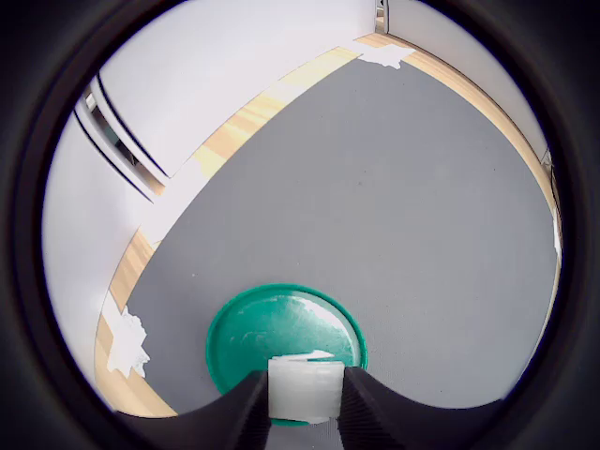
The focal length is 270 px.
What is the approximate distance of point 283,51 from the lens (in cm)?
16.7

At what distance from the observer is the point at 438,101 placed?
18.1 centimetres

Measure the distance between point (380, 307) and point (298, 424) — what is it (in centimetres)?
8.4

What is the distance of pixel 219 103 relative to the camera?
160 millimetres

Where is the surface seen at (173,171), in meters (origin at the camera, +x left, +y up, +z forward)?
(0.093, 0.044, 0.164)

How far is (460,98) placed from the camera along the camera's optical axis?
0.185 meters

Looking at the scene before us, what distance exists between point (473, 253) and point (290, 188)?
12.6 cm

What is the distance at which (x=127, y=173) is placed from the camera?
0.394 feet

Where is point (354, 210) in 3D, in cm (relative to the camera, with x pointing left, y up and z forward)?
(-2.9, 1.2, 14.9)

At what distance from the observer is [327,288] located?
0.136m

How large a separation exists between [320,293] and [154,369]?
13.0cm

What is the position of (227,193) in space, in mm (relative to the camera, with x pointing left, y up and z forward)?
(47, 24, 159)

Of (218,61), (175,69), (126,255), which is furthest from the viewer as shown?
(126,255)

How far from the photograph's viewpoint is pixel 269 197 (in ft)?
0.511

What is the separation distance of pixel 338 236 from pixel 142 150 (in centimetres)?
13.2

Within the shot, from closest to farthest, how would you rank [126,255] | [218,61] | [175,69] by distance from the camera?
[175,69] < [218,61] < [126,255]

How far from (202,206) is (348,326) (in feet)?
0.368

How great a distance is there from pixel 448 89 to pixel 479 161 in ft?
0.347

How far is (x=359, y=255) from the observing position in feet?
0.459

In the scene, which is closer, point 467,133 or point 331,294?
point 331,294

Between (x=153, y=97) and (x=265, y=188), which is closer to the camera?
(x=153, y=97)

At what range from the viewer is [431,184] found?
0.497 feet
